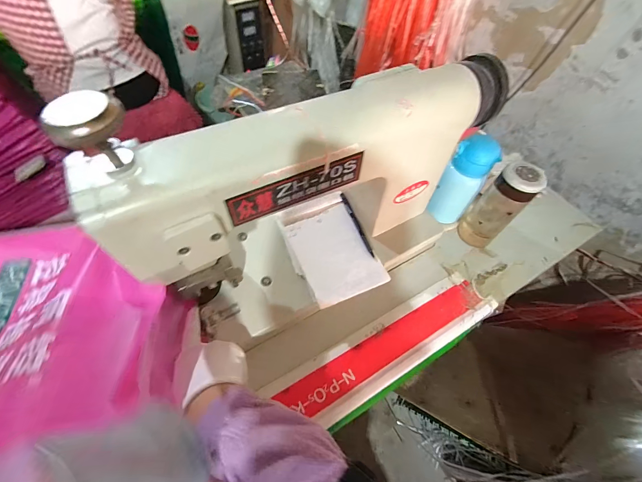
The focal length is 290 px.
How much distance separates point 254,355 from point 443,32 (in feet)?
2.877

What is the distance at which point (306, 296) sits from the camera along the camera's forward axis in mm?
453

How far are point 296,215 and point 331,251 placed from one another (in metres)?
0.092

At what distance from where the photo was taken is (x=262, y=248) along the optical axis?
49.5cm

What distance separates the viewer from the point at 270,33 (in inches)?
66.17

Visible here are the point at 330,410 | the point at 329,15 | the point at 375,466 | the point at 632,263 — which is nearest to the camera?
the point at 330,410

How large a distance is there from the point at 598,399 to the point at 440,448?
1.748ft

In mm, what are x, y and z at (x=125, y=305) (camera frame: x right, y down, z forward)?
(-232, 77, 339)

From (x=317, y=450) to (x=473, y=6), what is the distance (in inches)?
38.47

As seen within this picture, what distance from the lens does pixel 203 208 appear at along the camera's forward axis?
273mm

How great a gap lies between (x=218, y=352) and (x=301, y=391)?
0.150m

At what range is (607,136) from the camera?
64.4cm

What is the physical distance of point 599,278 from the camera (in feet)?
2.567

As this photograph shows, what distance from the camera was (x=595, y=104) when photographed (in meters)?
0.640

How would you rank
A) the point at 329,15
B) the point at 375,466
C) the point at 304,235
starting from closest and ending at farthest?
1. the point at 304,235
2. the point at 375,466
3. the point at 329,15

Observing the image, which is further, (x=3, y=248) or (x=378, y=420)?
(x=378, y=420)

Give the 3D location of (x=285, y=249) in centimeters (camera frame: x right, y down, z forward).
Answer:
(-6.2, 1.5, 49.3)

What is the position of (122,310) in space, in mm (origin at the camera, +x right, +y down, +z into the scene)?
(-232, 82, 334)

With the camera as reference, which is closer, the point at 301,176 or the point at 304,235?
the point at 301,176

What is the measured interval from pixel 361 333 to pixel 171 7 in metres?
1.463

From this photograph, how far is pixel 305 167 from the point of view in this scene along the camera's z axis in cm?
30.0

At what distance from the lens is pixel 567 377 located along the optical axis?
25.99 inches

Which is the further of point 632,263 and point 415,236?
point 632,263
